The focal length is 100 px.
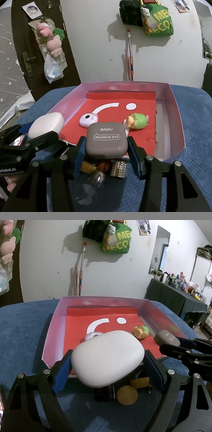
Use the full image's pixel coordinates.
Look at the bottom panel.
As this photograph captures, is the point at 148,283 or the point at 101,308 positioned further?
the point at 148,283

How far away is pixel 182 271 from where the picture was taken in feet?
4.43

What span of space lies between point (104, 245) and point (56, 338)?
102.6cm

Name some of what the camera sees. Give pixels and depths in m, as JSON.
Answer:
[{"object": "white case", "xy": [107, 357], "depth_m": 0.094}]

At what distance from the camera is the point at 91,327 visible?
0.943 ft

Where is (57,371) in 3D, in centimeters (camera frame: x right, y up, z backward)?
(-4.3, -4.0, -7.5)

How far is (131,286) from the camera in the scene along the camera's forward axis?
1.33 m

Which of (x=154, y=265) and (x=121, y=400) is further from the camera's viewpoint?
(x=154, y=265)

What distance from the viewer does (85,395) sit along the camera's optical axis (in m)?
0.14

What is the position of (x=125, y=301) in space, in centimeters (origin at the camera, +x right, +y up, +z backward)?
(6.7, 8.5, -34.3)

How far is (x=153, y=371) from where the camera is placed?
0.08 metres

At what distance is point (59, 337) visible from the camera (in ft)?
0.72

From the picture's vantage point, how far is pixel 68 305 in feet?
0.99

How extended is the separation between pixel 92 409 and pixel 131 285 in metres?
1.45

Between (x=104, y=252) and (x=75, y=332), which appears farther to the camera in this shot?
(x=104, y=252)

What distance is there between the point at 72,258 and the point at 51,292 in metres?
0.49

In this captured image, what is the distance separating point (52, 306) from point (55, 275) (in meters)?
0.88

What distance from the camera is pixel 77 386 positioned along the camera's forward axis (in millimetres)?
155
